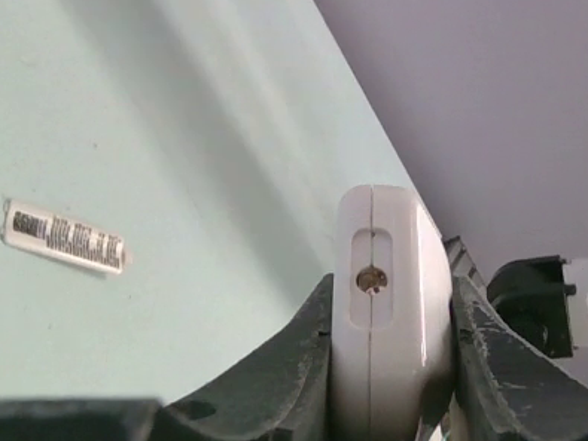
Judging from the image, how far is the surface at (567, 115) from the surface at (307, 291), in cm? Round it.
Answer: Just about 45 centimeters.
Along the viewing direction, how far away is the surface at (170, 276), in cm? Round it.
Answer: About 38 centimeters from the camera.
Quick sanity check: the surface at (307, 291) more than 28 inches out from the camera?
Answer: No.
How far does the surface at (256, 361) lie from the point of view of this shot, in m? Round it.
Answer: About 0.10 meters.
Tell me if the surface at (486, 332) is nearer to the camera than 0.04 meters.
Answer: No.
